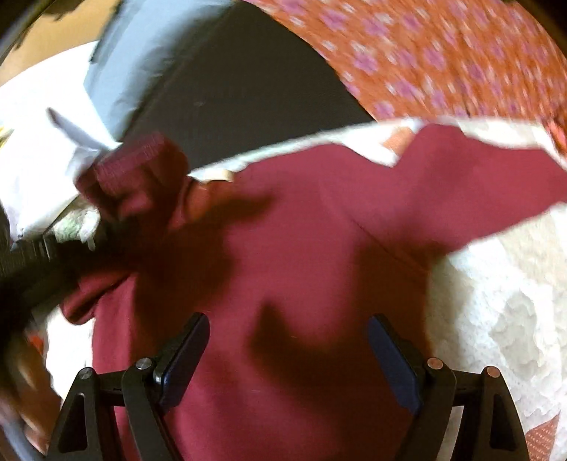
Camera distance of the spot at column 193, row 282? A rough figure will do.

19 cm

Tell me the distance between the camera and the spot at column 238, row 422. A rough figure will do.

11 cm

Depth-wise, how much farther is the spot at column 247, row 92 than the spot at column 215, row 327? A rough figure will do.

13 cm

distance camera the spot at column 159, row 124
A rough figure will do.

33 cm

